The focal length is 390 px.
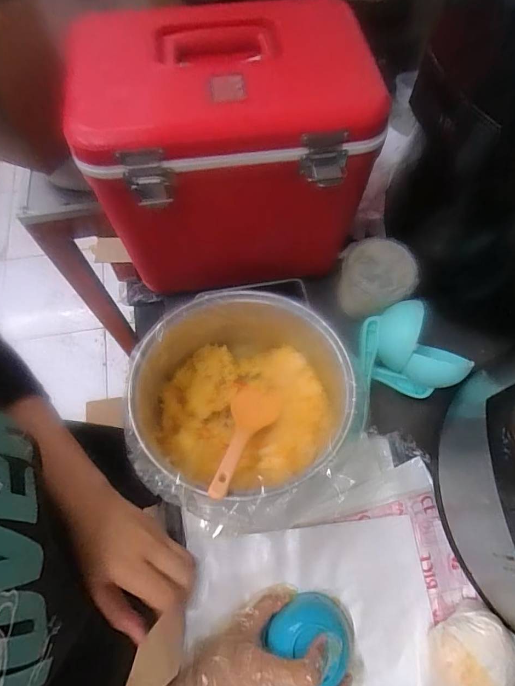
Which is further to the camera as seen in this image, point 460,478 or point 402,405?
point 402,405

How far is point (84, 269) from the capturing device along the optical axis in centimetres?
84.7

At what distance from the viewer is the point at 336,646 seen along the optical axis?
36.7 centimetres

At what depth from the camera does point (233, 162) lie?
0.40 m

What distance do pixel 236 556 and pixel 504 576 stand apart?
28.4 centimetres

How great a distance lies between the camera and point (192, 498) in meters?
0.36

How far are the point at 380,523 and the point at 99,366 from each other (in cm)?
135.0

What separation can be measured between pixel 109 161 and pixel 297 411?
341 millimetres

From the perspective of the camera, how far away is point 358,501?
0.48 m

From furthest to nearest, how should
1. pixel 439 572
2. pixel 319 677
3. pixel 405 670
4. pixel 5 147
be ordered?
pixel 5 147
pixel 439 572
pixel 405 670
pixel 319 677

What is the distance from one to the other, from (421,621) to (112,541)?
0.35m

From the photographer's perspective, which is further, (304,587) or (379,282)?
(379,282)

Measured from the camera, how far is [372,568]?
44.5cm

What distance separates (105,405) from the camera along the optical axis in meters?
1.47

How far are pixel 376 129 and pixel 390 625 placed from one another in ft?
1.71

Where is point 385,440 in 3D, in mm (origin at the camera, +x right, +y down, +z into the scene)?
(170, 129, 516)

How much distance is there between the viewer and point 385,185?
64.6cm

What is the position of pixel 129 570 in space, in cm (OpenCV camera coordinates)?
(-10.0, 17.8, 30.5)

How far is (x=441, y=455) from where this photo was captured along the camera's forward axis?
18.69 inches

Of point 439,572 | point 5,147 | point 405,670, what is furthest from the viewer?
point 5,147

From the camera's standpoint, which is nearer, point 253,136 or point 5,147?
point 253,136

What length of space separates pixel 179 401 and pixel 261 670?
0.29 m

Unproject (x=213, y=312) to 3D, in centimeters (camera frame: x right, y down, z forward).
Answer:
(-5.4, -3.8, 48.0)
